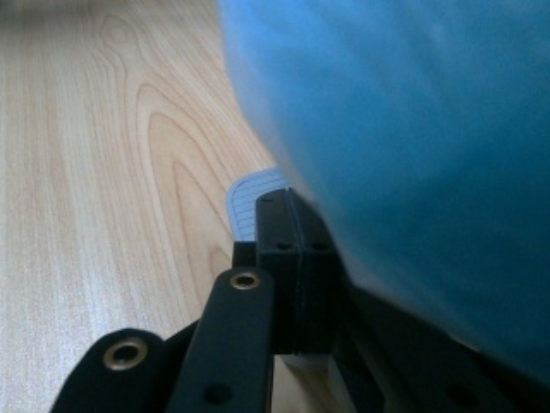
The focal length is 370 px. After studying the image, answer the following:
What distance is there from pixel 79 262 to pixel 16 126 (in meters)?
0.097

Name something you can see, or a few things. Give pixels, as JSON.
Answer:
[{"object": "grey ribbed pedal", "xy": [250, 195]}, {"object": "bulging bag", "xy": [442, 155]}]

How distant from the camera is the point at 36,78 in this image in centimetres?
20.5

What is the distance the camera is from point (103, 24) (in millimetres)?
248

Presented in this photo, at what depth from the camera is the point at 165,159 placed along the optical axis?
0.167m

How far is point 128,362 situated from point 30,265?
101mm

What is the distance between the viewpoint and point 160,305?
123 millimetres

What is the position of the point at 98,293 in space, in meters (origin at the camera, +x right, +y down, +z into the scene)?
(-0.061, 0.030, 0.124)

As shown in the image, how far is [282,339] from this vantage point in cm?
8.2

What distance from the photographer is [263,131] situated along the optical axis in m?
0.152

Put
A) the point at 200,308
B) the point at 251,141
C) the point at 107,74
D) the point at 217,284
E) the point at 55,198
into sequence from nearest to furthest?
the point at 217,284, the point at 200,308, the point at 55,198, the point at 251,141, the point at 107,74

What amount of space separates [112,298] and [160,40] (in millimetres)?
179

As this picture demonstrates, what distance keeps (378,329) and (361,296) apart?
1.1cm

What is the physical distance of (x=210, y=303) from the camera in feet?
0.215

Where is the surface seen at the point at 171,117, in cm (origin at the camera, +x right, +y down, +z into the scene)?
(-5.3, -4.5, 18.6)

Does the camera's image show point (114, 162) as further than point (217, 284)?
Yes

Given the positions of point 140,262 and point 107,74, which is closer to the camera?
point 140,262

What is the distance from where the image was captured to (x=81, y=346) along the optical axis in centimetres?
11.3
